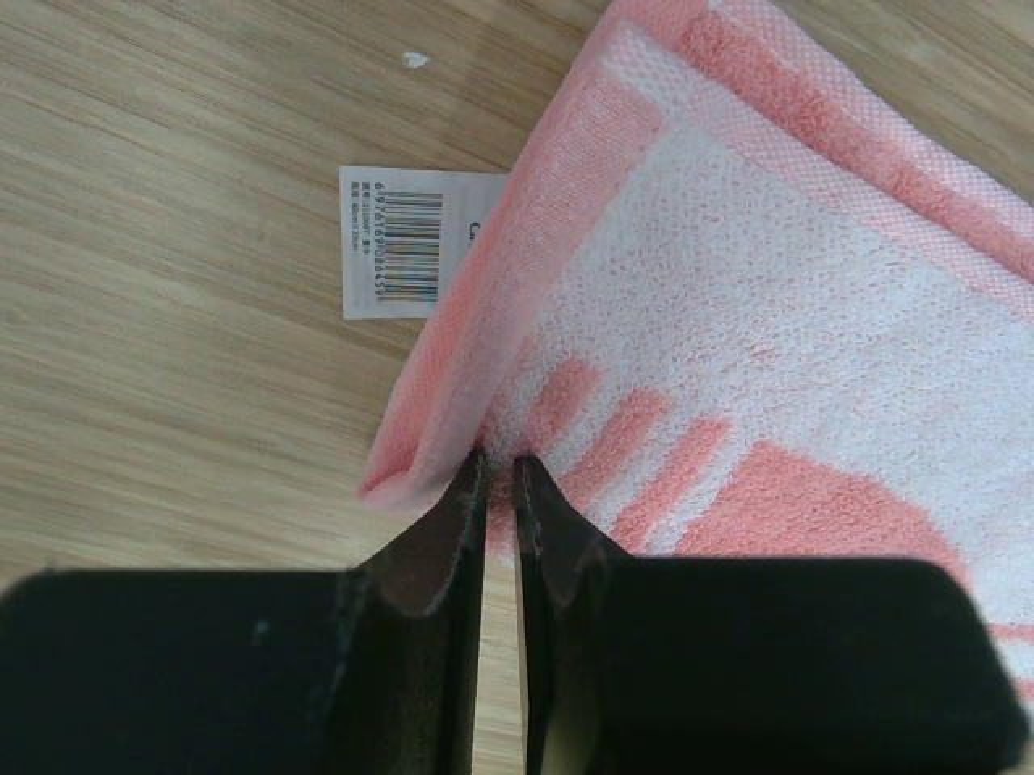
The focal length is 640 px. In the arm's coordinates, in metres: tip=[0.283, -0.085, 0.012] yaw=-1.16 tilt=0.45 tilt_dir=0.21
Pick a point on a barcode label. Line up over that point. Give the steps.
Barcode label: pixel (407, 217)
Going straight down, the gripper lands at: (504, 468)
Offset right in the image ≈ -0.019 m
Offset up in the image ≈ 0.057 m
Image right, in the arm's axes = (cos(yaw), sin(yaw)) = (cos(-1.16), sin(-1.16)) = (0.399, -0.917)
Image up, in the arm's axes = (-sin(yaw), cos(yaw)) = (0.917, 0.399)
Move = offset right × image right + offset up × image up = -0.019 × (0.399, -0.917) + 0.057 × (0.917, 0.399) = (0.045, 0.040) m
Goal = tip + move = (0.283, -0.085) + (0.045, 0.040) = (0.328, -0.045) m
Length of the move = √(0.045² + 0.040²) = 0.060 m
Already lined up (within 0.02 m)? 0.060 ≥ 0.02, so no
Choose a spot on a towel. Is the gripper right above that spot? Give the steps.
Towel: pixel (737, 299)
Going straight down, the gripper lands at: (504, 468)
Offset right in the image ≈ 0.048 m
Offset up in the image ≈ 0.041 m
Image right, in the arm's axes = (cos(yaw), sin(yaw)) = (cos(-1.16), sin(-1.16)) = (0.399, -0.917)
Image up, in the arm's axes = (-sin(yaw), cos(yaw)) = (0.917, 0.399)
Move = offset right × image right + offset up × image up = 0.048 × (0.399, -0.917) + 0.041 × (0.917, 0.399) = (0.057, -0.028) m
Goal = tip + move = (0.283, -0.085) + (0.057, -0.028) = (0.340, -0.113) m
Length of the move = √(0.057² + (-0.028)²) = 0.064 m
Lined up (within 0.02 m)? 0.064 ≥ 0.02, so no
